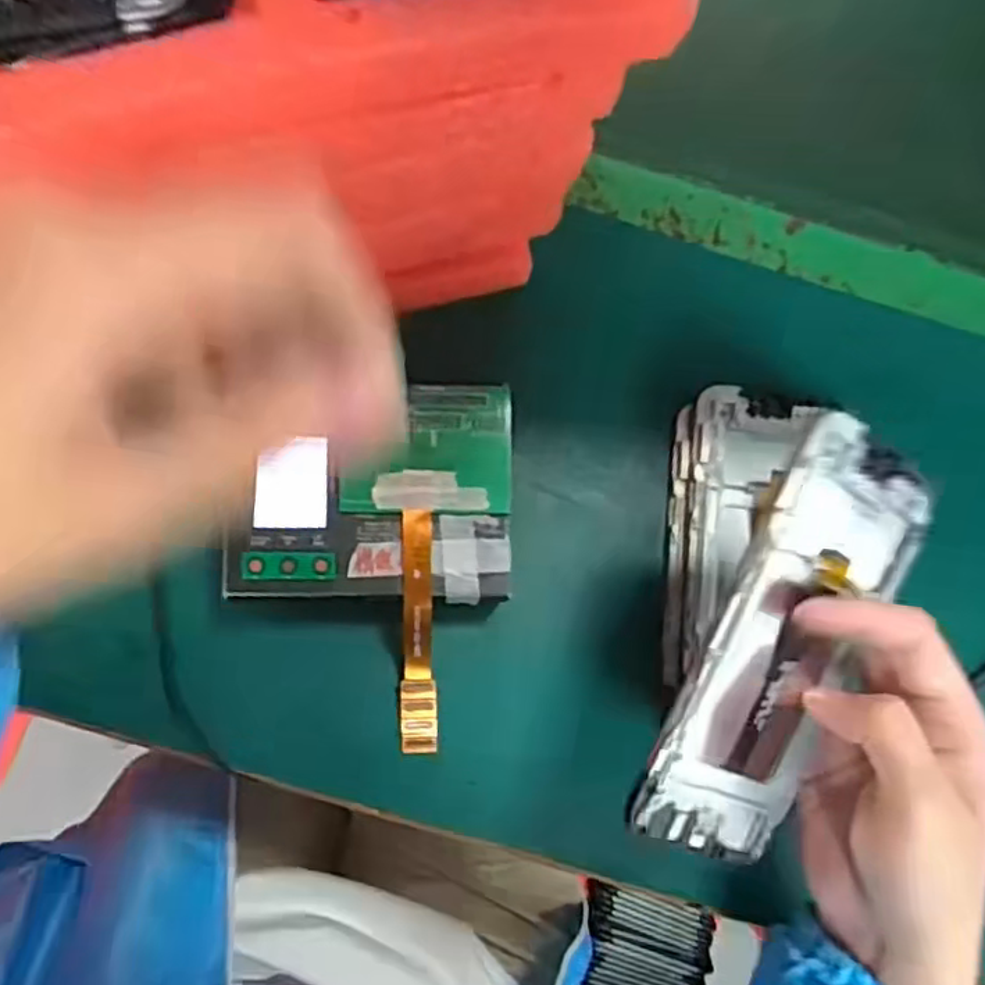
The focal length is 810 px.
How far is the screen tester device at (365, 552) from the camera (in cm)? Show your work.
Endpoints: (412, 385), (412, 754)
Actual span: about 16.7 cm
Apparent span = 754 - 385 = 369 px
Distance from the camera = focal length * actual span / apparent span = 810 * 16.7 / 369 = 36.7 cm
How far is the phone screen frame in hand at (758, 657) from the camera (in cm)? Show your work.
Endpoints: (865, 423), (659, 840)
Actual span: about 16.6 cm
Apparent span = sqrt((865 - 659)^2 + (840 - 423)^2) = 465 px
Distance from the camera = focal length * actual span / apparent span = 810 * 16.6 / 465 = 28.9 cm
